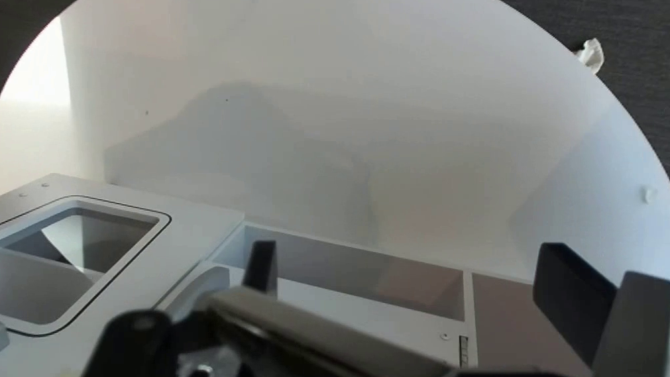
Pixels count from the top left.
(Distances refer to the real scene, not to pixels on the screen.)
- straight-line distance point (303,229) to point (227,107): 17.4 cm.
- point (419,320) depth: 40.1 cm.
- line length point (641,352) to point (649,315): 1.7 cm.
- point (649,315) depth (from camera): 10.9 cm.
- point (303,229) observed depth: 59.7 cm.
